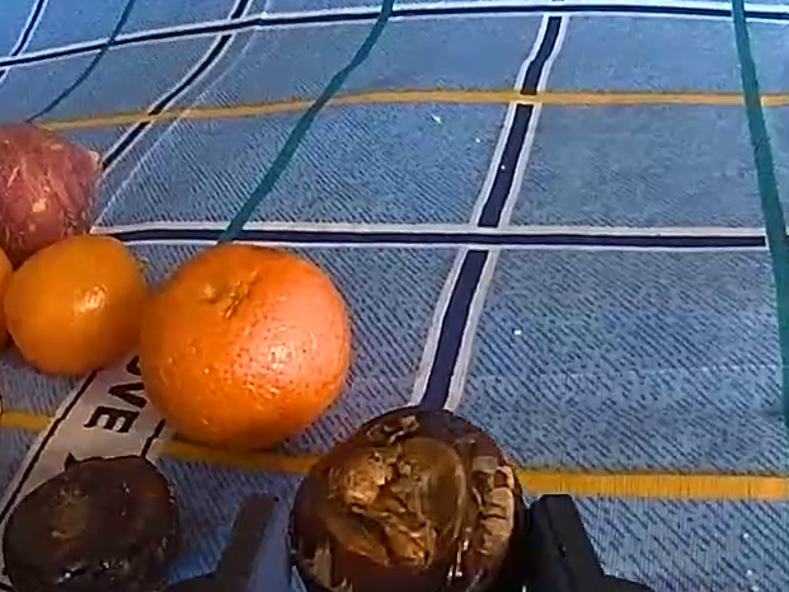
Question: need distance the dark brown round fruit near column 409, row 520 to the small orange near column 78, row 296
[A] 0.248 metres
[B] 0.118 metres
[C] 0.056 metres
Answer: [B] 0.118 metres

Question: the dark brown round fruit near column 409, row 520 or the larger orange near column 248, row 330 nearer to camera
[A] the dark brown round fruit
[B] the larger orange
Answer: [A] the dark brown round fruit

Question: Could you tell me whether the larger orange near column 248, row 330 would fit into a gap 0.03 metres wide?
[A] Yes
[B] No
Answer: [B] No

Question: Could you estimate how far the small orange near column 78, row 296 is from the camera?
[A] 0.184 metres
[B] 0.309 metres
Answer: [A] 0.184 metres

